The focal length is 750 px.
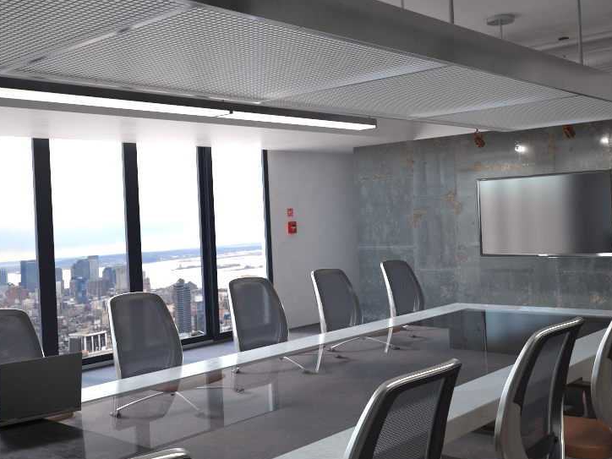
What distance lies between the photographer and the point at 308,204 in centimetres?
1117

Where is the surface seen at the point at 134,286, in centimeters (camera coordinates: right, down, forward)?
(-203, 68, 887)

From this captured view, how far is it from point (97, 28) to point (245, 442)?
1.64 meters

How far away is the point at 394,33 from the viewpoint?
10.6ft

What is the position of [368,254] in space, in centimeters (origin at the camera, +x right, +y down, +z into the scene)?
(87, 35, 1051)

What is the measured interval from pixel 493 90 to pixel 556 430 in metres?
2.27

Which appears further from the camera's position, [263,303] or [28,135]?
[28,135]

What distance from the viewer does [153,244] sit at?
9107 mm

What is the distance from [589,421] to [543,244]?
4998mm

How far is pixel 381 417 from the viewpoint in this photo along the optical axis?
6.59ft

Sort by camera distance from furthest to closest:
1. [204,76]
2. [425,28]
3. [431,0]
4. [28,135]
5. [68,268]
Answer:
[68,268] → [28,135] → [431,0] → [204,76] → [425,28]

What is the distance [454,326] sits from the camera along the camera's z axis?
5.47 m

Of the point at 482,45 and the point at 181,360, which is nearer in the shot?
the point at 482,45

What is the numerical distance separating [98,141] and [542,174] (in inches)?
201

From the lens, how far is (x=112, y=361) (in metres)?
8.57

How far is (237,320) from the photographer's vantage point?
5.31m

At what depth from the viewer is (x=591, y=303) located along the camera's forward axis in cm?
850

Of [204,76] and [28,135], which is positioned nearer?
[204,76]

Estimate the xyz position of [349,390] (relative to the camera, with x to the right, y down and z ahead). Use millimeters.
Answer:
(209, 776, 3627)

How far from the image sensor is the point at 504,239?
901cm

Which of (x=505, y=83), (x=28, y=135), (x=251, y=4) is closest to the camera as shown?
(x=251, y=4)

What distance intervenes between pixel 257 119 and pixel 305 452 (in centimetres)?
416

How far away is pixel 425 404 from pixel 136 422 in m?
1.46
